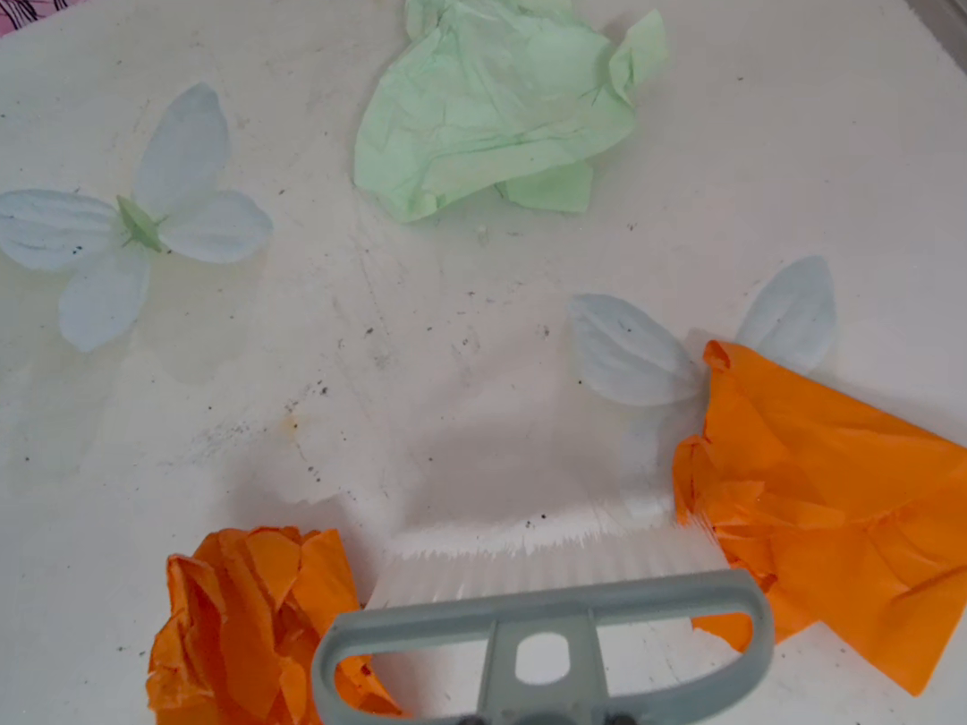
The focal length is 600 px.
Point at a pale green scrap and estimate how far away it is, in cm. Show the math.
Position in the image: (505, 95)
Opposite edges: (404, 53), (601, 152)
Size in pixels = sqrt((601 - 404)**2 + (152 - 53)**2) = 220 px
Real size ~ 8.5 cm
Distance from the camera = focal length * real size / size in pixels = 600 * 8.5 / 220 = 23.2 cm
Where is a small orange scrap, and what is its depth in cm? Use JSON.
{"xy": [261, 591], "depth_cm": 18.9}
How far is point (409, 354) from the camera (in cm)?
22.9
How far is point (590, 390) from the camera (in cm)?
22.5
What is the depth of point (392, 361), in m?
0.229
